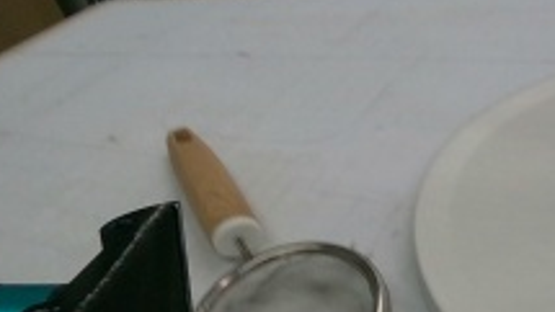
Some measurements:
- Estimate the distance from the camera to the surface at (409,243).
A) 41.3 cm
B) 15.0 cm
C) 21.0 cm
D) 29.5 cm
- C
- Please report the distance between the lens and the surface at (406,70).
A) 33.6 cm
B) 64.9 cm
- A
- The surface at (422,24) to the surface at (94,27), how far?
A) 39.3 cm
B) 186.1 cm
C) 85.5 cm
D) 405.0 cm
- A
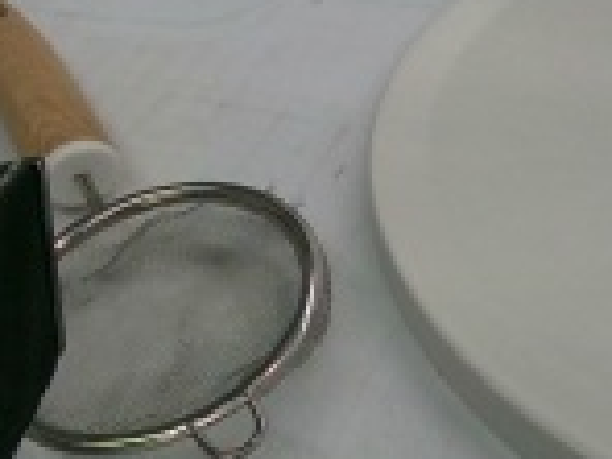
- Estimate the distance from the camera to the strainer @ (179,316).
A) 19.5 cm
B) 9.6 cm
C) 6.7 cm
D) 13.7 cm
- A
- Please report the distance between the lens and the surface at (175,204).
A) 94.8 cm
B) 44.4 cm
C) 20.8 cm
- C
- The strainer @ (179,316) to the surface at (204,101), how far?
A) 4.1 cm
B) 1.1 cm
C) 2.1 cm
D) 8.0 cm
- D
